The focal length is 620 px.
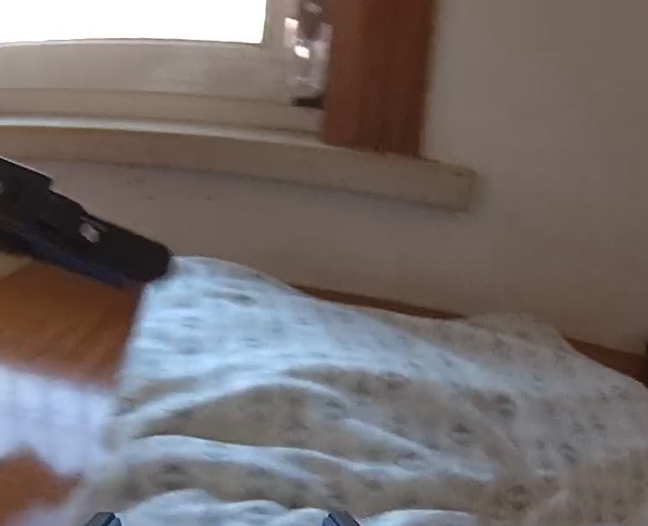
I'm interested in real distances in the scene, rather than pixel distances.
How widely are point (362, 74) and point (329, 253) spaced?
14.7 cm

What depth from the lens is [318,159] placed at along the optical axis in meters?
0.465

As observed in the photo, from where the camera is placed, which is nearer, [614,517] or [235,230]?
[614,517]

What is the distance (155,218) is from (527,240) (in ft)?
0.993

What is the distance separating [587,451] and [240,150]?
1.059ft

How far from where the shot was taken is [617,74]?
1.502 ft

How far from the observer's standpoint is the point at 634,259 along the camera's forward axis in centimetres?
48.4

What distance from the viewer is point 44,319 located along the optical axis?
35.7 cm

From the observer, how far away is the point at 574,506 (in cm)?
22.1

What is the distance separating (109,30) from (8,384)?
1.441ft

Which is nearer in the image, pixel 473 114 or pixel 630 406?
pixel 630 406

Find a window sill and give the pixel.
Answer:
(208,146)

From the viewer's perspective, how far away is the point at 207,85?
540mm

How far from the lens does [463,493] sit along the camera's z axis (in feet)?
0.696

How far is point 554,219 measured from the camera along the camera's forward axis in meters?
0.496

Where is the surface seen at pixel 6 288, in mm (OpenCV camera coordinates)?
(-216, 11, 400)

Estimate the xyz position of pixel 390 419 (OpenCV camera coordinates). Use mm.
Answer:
(26, 58, 237)

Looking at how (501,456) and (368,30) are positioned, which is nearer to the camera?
(501,456)
